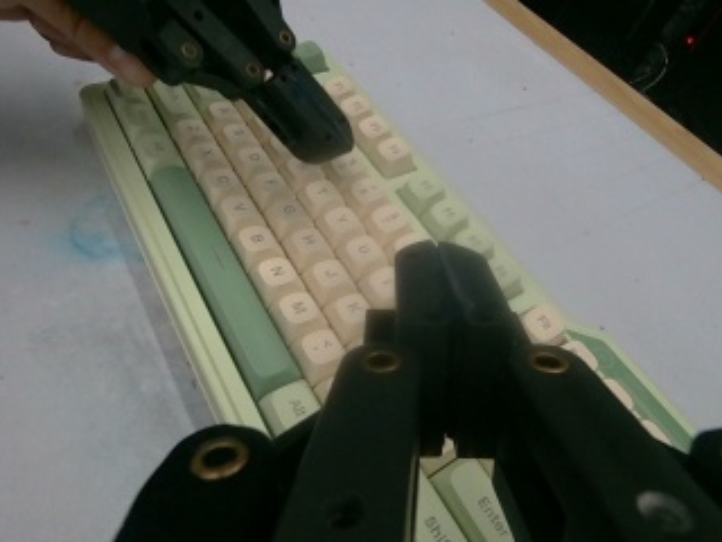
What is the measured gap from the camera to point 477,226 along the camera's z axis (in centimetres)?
22.4

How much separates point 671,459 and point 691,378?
9.18 inches

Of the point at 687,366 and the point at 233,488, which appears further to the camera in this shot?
the point at 687,366

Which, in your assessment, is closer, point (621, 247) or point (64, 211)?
point (64, 211)

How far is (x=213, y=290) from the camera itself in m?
0.190

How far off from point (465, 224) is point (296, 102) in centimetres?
9.2

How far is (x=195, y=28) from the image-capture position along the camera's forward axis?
0.554ft

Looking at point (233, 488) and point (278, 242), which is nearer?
point (233, 488)

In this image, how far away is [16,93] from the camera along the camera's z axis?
11.00 inches

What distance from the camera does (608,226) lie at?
0.998ft

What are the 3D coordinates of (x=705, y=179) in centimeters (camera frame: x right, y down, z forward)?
(27.0, -7.2, 36.4)

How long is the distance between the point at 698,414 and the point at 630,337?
1.85 inches

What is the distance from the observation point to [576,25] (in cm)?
154.5

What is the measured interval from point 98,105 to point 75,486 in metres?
0.181

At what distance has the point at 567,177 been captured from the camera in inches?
13.00

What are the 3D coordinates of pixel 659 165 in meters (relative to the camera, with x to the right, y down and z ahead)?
(0.232, -0.081, 0.362)

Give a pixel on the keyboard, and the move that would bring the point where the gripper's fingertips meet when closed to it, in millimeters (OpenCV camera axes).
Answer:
[260,251], offset (-57, -16, 91)

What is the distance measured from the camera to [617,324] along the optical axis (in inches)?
9.97
